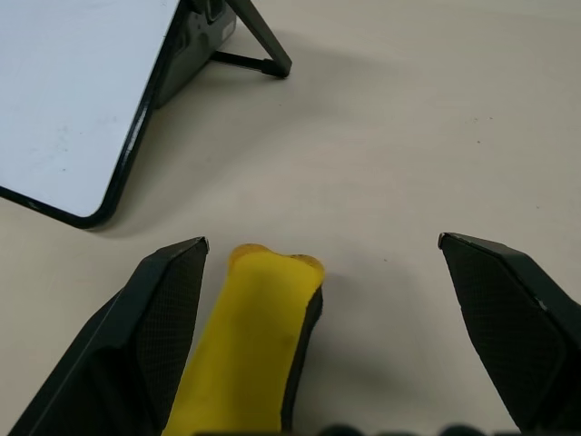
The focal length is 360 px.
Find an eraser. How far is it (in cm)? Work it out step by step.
Location: (244, 336)
Opposite edges: (201, 336), (303, 363)
Span in the image = sqrt((303 - 201)^2 + (363 - 336)^2) = 106 px
Real span: about 3.6 cm
Depth = focal length * real span / span in the image = 360 * 3.6 / 106 = 12.2 cm
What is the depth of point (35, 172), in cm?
16.0
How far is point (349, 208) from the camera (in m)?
0.17
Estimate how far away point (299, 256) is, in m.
0.13
